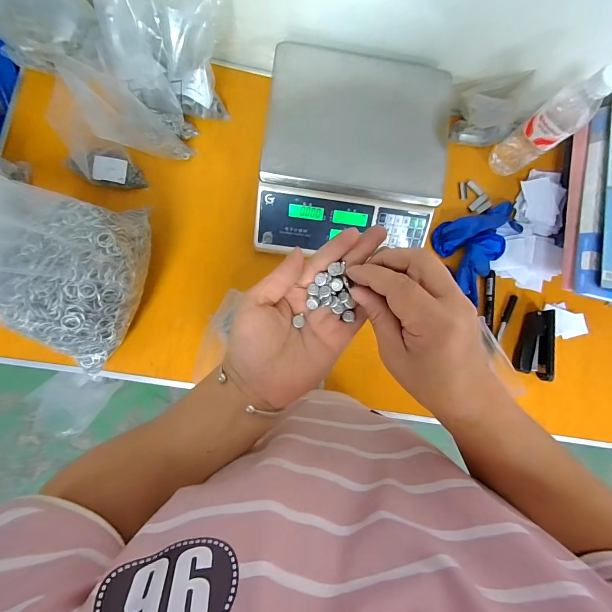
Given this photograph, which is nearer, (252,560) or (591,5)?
(252,560)

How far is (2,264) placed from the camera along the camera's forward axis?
1.338ft

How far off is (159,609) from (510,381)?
46.2 centimetres

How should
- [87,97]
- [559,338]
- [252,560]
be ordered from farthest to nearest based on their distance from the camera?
1. [559,338]
2. [87,97]
3. [252,560]

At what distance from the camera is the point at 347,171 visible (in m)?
0.502

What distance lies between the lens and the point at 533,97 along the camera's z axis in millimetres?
550

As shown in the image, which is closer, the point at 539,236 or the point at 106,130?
the point at 106,130

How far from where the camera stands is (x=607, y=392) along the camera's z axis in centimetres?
57.4

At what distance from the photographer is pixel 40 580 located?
0.150 meters

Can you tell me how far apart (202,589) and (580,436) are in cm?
70.9

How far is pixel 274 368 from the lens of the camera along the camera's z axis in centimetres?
22.4

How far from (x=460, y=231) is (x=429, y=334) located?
484 millimetres

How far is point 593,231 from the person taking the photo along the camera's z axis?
1.667 feet

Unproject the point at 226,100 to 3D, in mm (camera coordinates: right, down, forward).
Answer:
(-146, -376, 594)

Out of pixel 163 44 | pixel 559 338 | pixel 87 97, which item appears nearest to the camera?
pixel 87 97

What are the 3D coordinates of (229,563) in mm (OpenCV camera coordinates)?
(-35, 116, 146)

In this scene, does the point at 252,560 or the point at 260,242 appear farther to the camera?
the point at 260,242

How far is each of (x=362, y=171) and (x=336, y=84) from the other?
145 millimetres

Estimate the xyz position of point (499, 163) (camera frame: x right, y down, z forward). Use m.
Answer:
(0.365, -0.269, 0.611)

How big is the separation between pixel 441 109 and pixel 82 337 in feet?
2.064

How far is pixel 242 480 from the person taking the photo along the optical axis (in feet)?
0.639

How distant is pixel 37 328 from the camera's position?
0.400 m

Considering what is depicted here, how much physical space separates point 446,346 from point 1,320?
1.678ft
